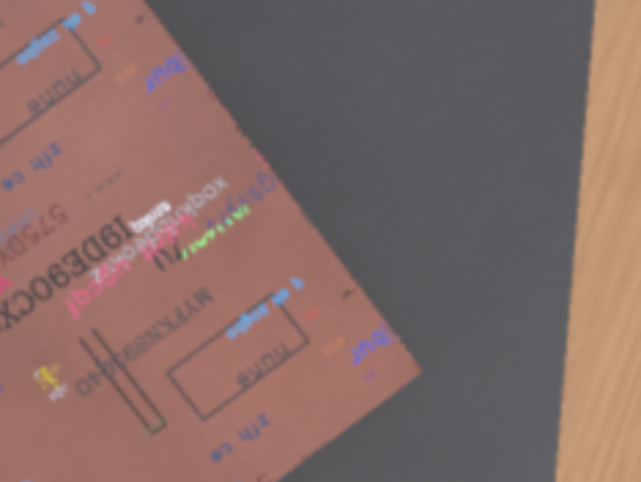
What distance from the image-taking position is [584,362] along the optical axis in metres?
0.41

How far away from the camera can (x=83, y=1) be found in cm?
39.4

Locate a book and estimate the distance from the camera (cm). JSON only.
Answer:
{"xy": [31, 236], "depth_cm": 39.6}

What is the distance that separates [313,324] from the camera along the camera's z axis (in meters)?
0.40

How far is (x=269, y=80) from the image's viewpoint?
1.349 feet

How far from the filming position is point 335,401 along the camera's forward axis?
39.6 centimetres

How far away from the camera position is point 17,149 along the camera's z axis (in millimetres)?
395

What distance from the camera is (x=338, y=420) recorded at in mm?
396
